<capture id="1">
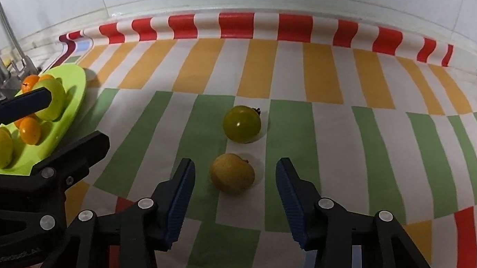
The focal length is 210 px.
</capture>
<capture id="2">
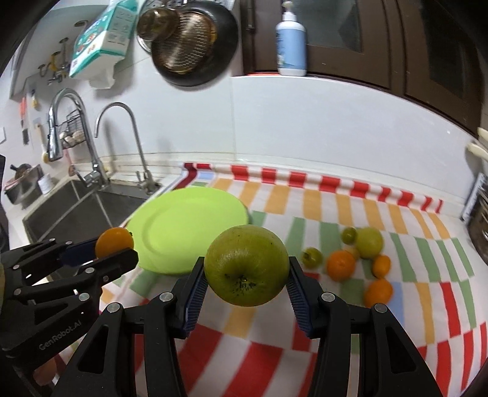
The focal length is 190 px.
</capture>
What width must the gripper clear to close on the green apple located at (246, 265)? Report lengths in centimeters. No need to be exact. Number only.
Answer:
5
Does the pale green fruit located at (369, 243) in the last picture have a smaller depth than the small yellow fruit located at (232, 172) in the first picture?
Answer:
No
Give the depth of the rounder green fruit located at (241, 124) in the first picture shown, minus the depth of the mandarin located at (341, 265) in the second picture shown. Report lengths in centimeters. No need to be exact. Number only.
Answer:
-6
